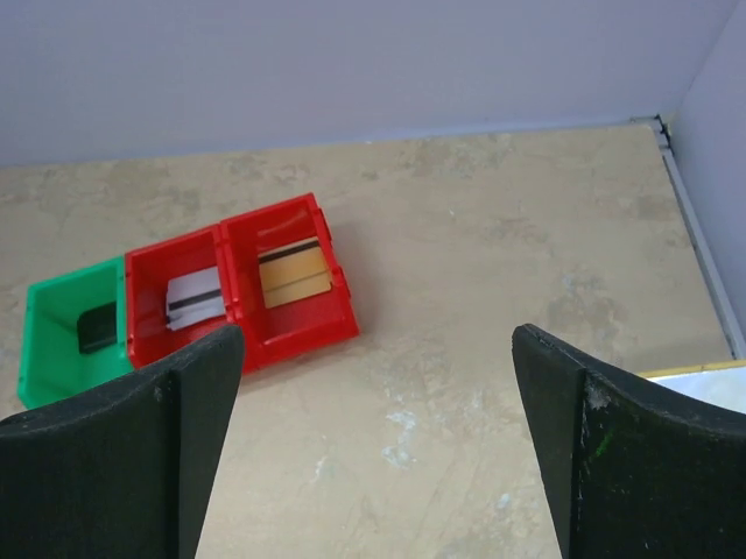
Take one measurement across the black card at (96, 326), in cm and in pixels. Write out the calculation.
Real size ≈ 5.8 cm
Opposite edges: (96, 306), (96, 351)
Size in pixels = 351 - 306 = 45 px
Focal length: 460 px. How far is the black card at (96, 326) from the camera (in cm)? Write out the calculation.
Distance = focal length * real size / size in pixels = 460 * 5.8 / 45 = 59.3 cm
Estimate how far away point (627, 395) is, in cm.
8.6
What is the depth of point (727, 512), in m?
0.060
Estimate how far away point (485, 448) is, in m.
0.467
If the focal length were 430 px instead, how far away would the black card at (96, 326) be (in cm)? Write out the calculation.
Distance = focal length * real size / size in pixels = 430 * 5.8 / 45 = 55.4 cm
